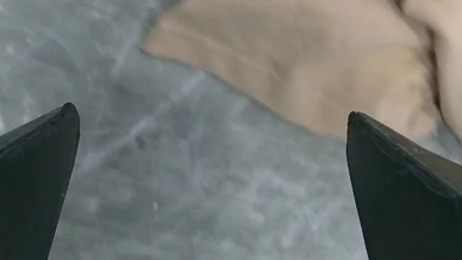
Moving forward 40 mm along where it's aimed, does the hand stay short of the tan cloth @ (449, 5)? Reply YES or NO. YES
How far must the arm move sideways so the gripper is aligned with the tan cloth? Right 120 mm
